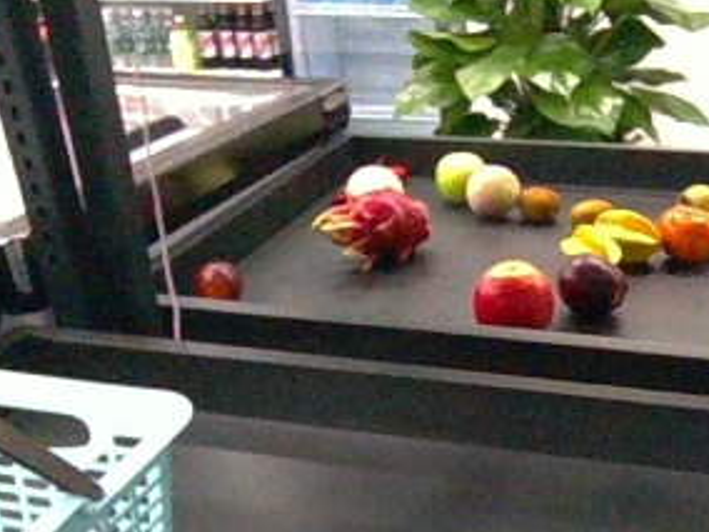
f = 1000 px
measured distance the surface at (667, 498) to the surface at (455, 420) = 0.21m.
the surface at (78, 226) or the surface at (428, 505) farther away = The surface at (78, 226).
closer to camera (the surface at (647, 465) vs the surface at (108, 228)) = The surface at (647, 465).
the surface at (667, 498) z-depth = 0.82m.
